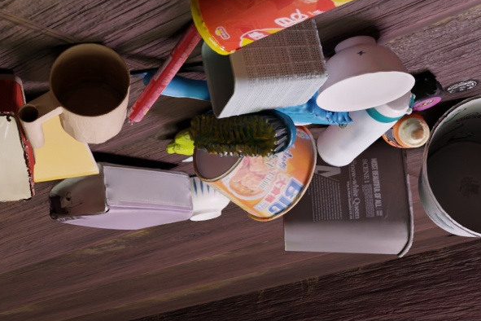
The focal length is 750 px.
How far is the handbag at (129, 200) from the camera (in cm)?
122.4
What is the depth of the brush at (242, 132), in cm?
88.4
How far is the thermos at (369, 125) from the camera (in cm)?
109.6
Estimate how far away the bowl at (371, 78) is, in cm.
89.7
